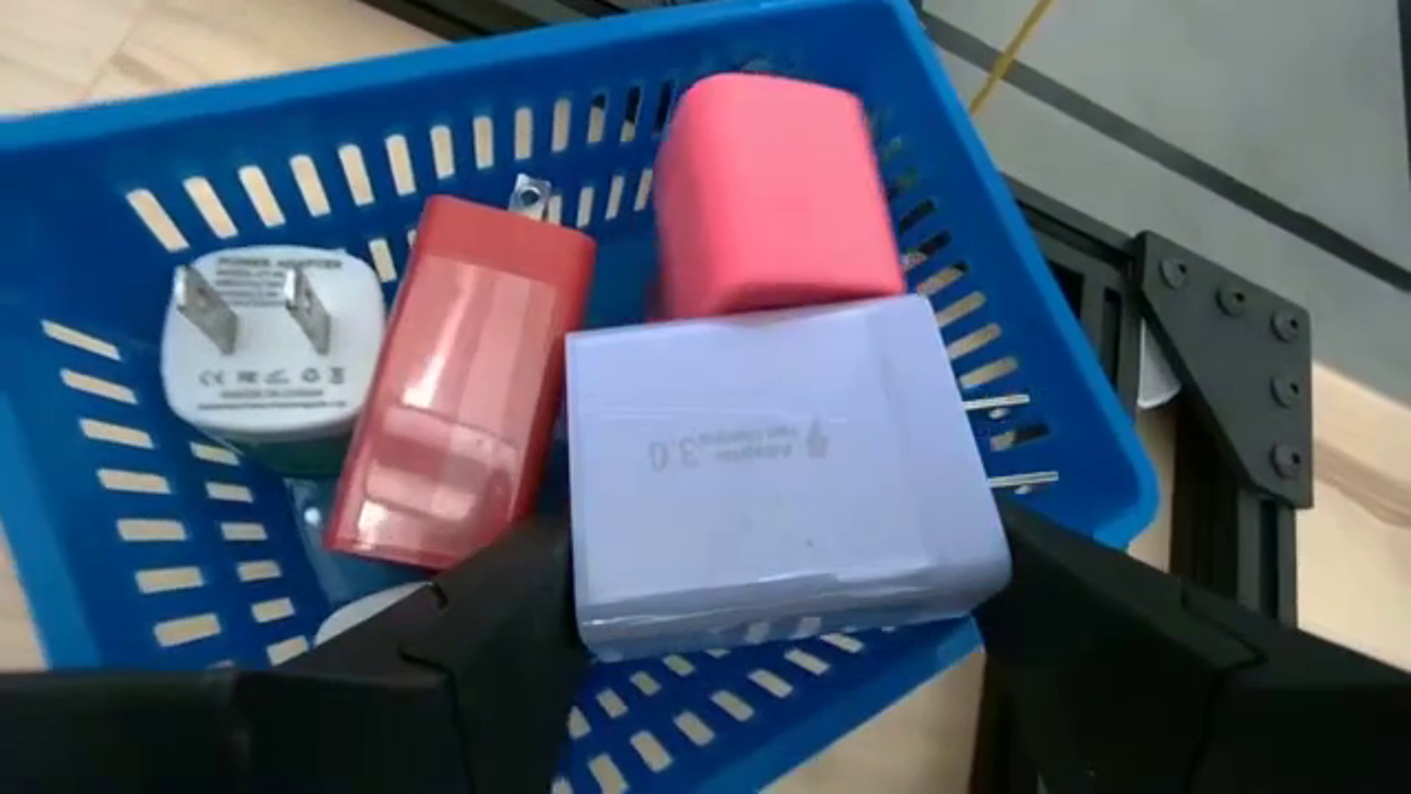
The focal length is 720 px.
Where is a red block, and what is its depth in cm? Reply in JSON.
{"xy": [453, 376], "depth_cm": 9.8}
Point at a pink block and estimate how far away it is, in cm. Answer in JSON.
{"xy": [772, 201], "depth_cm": 10.1}
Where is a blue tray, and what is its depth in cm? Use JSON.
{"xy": [223, 155], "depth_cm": 9.2}
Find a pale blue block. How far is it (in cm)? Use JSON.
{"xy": [772, 497], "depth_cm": 8.6}
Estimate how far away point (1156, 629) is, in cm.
6.5
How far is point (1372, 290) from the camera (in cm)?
159.6
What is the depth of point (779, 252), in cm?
9.7
